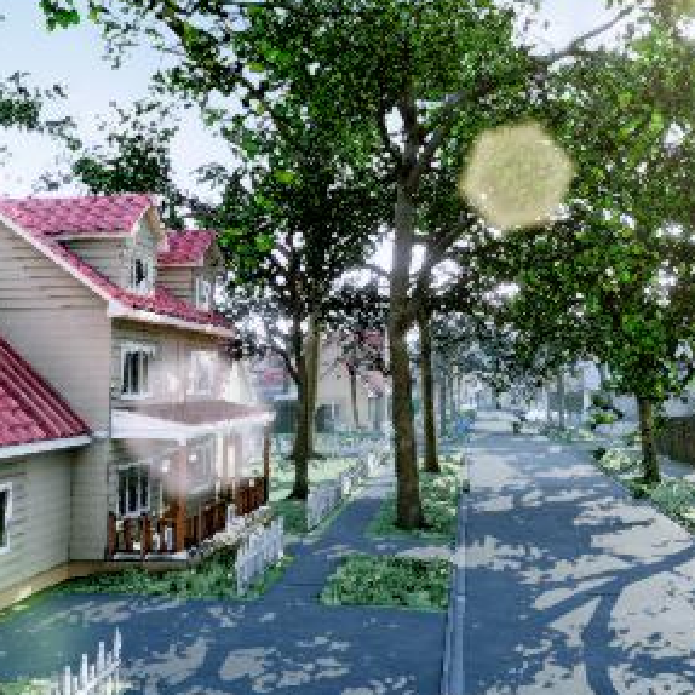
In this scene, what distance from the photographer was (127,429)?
19058 millimetres

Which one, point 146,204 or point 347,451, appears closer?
point 146,204

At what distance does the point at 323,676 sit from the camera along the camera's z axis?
12.6 metres

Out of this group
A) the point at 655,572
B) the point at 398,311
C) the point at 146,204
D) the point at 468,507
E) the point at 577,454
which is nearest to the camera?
the point at 655,572

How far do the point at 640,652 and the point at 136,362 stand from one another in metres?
13.6

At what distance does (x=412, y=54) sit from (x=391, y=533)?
14.0 m

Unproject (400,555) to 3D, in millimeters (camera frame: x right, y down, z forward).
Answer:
(1460, 5449, 21026)

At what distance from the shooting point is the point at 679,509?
2714 cm

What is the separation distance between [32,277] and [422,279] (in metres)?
11.1

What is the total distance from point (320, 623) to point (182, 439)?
5.78m

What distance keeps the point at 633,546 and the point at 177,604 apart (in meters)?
12.6

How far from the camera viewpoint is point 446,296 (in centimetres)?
3752

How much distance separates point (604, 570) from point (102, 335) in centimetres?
1350

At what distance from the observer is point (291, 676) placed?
1263cm

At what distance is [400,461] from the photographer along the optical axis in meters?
24.8

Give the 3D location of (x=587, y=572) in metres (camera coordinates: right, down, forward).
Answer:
(5.83, 5.38, 19.01)

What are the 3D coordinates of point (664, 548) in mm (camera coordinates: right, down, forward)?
(8755, 5463, 21459)

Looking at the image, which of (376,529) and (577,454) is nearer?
(376,529)

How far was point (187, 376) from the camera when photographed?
24191mm

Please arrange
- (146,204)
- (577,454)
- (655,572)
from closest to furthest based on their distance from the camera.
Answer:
(655,572)
(146,204)
(577,454)

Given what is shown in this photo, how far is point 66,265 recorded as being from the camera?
1912 cm

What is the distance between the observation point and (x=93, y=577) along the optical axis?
59.8 ft
